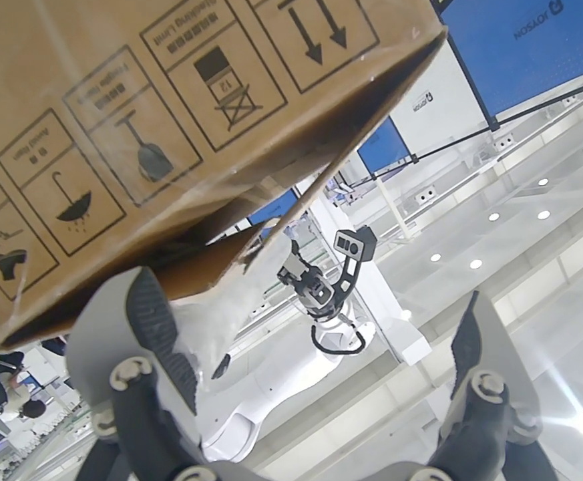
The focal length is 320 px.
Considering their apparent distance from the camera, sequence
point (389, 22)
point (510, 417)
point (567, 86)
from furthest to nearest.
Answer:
point (567, 86)
point (389, 22)
point (510, 417)

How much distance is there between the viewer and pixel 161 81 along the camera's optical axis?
12.3cm

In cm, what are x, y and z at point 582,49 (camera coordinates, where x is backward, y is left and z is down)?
(-175.4, -170.0, -114.7)

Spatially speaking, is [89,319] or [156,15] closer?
[89,319]

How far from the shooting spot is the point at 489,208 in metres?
6.688

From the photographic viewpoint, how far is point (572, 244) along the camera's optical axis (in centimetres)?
539.6

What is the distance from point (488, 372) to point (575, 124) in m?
8.194

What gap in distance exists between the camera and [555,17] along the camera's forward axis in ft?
5.970

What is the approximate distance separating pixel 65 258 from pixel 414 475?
0.489 ft

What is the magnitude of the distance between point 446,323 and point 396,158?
3686 mm

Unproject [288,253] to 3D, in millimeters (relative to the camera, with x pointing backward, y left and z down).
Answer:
(-468, 3, 19)

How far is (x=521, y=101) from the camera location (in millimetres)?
2318

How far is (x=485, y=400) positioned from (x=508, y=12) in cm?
290.3

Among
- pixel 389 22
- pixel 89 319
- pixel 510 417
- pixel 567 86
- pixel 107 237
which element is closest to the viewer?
pixel 510 417

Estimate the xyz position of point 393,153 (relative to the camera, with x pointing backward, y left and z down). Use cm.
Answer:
(-432.1, -135.2, -116.0)

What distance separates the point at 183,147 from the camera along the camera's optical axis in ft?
0.413

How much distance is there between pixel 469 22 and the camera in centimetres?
240.5

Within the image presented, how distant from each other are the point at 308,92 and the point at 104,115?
7.6cm

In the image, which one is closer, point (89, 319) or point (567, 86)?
point (89, 319)

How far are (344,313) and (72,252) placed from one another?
45.7cm

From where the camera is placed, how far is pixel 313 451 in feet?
18.959

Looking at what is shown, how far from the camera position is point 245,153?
0.409 ft

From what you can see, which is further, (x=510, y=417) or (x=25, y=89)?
(x=25, y=89)
